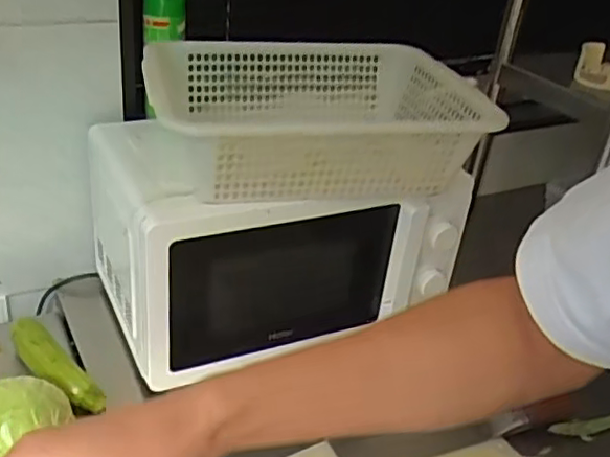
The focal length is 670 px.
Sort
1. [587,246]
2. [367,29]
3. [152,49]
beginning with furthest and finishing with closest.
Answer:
[367,29], [152,49], [587,246]

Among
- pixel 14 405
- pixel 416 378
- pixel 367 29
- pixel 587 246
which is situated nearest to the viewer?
pixel 587 246

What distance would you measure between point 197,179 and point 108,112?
23.2 centimetres

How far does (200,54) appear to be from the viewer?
871mm

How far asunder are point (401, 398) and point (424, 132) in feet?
1.241

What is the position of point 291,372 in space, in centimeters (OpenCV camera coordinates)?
(-0.8, 8.1, 37.8)

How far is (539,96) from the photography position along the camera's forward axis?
1.347m

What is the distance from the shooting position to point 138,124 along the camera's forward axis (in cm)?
89.0

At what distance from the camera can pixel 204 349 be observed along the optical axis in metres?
0.809

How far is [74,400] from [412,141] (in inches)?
19.09

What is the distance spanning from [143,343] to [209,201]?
0.616ft

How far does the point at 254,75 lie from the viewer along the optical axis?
93.0 cm

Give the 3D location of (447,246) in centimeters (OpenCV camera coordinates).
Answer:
(19.1, 2.4, 92.1)

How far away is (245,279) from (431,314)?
1.279 feet

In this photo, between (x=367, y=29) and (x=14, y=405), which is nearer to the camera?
(x=14, y=405)

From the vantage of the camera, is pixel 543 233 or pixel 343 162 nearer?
pixel 543 233

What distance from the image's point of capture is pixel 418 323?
41.6 cm

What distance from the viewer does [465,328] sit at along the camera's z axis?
1.369 ft

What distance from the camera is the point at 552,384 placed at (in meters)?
0.449

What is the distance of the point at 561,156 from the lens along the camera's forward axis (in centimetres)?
144.9

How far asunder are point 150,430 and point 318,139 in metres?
0.398

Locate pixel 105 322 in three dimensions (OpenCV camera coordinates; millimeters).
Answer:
(-295, 139, 970)

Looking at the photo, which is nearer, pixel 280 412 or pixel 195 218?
pixel 280 412
